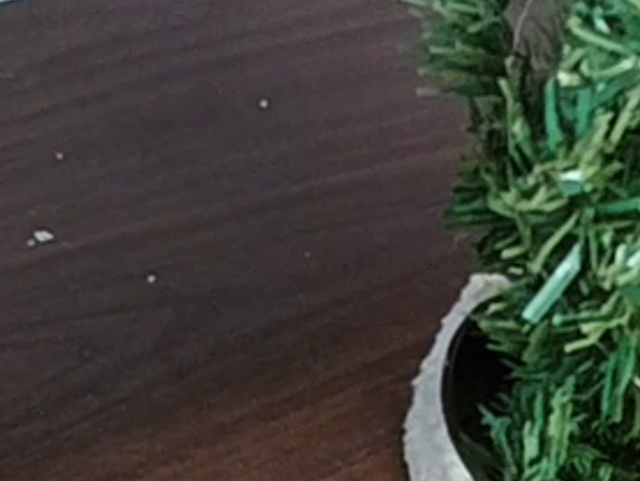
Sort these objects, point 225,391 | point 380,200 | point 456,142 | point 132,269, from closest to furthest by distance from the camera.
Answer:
point 225,391, point 132,269, point 380,200, point 456,142

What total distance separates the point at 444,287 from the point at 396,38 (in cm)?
17.5

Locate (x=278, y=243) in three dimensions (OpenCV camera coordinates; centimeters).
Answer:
(-1.9, 0.2, 36.2)

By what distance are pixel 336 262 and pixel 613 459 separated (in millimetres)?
225

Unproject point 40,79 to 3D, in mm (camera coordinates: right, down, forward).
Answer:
(-149, -87, 393)

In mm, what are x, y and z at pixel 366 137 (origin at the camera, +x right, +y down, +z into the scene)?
(25, -55, 411)

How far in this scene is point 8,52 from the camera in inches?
15.80

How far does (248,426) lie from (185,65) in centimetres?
20.8

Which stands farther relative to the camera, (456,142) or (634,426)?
(456,142)

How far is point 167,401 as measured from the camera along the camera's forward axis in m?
0.308

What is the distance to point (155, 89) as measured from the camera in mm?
404

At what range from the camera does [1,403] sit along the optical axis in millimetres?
293

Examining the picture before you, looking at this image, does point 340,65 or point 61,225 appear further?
point 340,65

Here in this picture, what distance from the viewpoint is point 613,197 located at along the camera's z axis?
0.409 feet

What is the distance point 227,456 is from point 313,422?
0.127 feet

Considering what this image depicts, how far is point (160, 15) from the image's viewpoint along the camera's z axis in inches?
17.24

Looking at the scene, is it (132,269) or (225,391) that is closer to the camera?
(225,391)

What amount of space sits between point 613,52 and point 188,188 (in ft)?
0.877

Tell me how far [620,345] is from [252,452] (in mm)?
201

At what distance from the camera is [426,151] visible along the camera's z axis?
414mm

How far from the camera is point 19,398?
0.970 feet

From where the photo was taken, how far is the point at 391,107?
0.427 metres

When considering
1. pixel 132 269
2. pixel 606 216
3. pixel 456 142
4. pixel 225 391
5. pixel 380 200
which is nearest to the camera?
pixel 606 216
